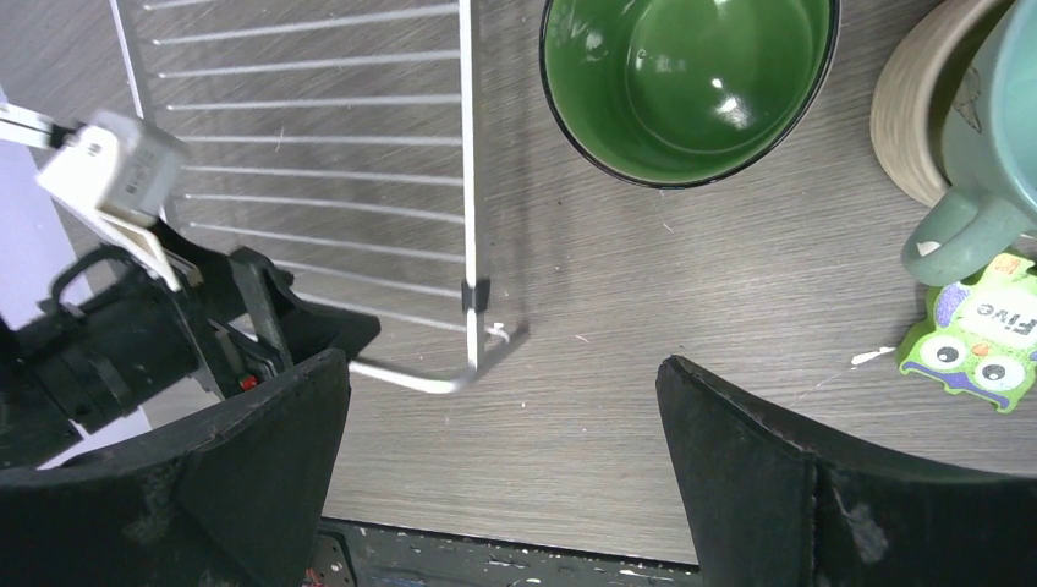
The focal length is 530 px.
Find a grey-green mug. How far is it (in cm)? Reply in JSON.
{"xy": [985, 214], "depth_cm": 14.2}
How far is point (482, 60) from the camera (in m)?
0.333
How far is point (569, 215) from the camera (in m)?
0.338
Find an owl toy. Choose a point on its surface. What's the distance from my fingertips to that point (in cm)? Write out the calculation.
Where the fingertips would meet: at (501, 364), depth ≈ 14.9 cm
Owl toy: at (970, 347), depth ≈ 24.4 cm
Ahead = object depth − fingertip depth = 24.4 − 14.9 = 9.5 cm
Right of the fingertips ≈ 21.7 cm
Down from the fingertips ≈ 0.4 cm
Straight-line distance = √(ahead² + right² + down²) = √(9.5² + 21.7² + 0.4²) = 23.7 cm
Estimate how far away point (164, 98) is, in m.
0.488
